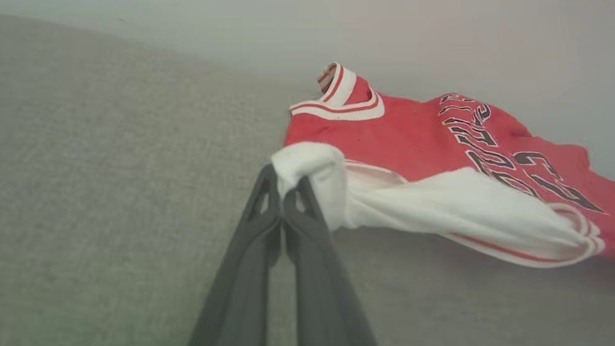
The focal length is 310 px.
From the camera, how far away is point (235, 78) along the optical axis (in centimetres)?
27.8

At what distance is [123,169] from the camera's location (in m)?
0.168

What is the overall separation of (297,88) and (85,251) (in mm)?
224

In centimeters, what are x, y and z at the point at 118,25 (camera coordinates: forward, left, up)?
(40.6, 26.9, 20.9)

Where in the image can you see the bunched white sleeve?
[459, 203]

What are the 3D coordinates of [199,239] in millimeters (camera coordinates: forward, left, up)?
(154, 54, -33)

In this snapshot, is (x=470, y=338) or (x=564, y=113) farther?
(x=564, y=113)

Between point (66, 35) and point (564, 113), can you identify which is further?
point (564, 113)

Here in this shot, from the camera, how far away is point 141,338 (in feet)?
0.395

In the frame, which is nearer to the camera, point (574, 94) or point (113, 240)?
point (113, 240)

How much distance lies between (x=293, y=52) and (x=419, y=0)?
17.6cm

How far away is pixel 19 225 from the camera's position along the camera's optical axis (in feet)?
0.431

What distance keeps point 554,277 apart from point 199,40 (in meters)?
0.463

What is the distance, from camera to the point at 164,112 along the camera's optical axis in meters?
0.212

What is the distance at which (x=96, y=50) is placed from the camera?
24.4 centimetres

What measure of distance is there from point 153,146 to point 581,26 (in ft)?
1.740

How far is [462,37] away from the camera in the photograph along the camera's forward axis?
0.402 meters

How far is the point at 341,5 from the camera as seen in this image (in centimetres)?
37.8
